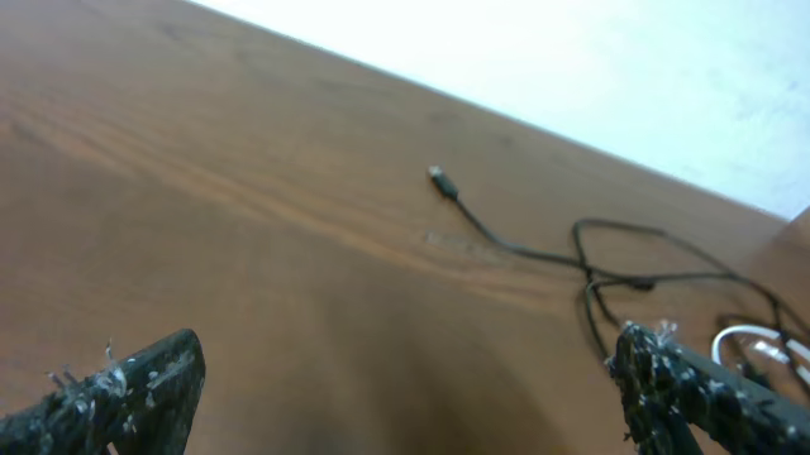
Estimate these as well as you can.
The small plug @ (443, 183) within 9.5 in of the fingers' ends?
no

